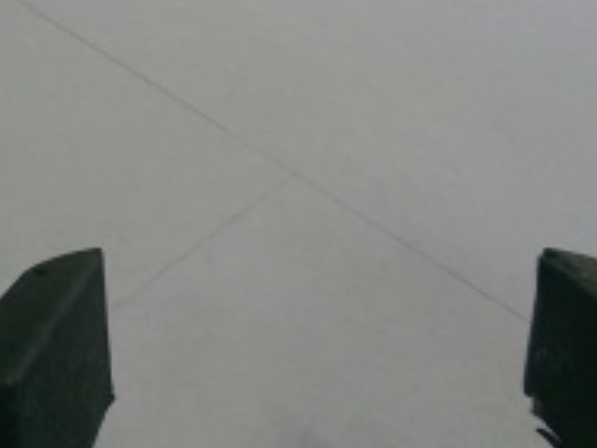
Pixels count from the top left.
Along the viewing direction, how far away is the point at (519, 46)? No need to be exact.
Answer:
10 inches from the camera.
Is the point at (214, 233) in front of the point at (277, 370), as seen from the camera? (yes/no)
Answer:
No
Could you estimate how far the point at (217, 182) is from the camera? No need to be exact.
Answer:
It's about 8 inches away.
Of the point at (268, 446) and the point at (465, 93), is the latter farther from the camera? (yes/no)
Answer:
Yes
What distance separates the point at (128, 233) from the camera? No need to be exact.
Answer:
About 7 inches from the camera.
